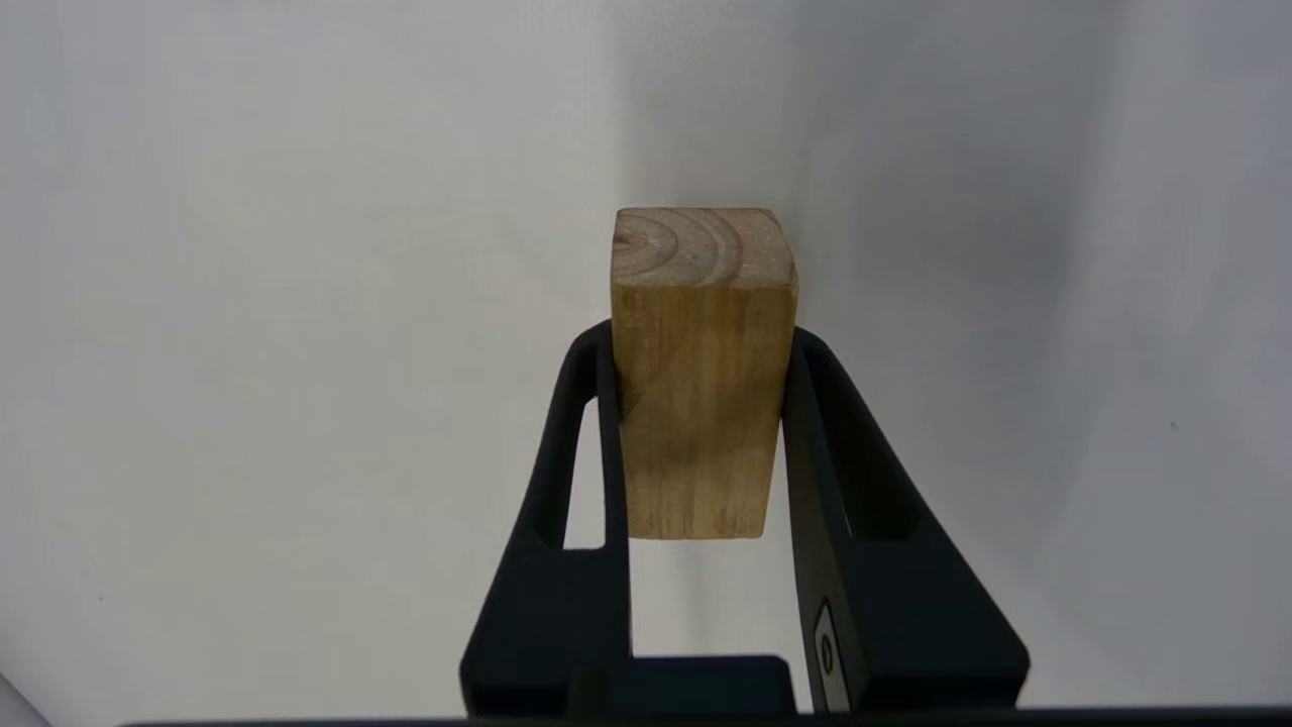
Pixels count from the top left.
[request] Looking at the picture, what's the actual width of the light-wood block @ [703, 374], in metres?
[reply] Just about 0.029 metres.
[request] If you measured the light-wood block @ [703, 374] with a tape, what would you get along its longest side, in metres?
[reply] I'd put the light-wood block @ [703, 374] at 0.064 metres.
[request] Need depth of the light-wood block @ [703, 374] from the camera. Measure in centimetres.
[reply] Roughly 11.1 centimetres from the viewpoint.
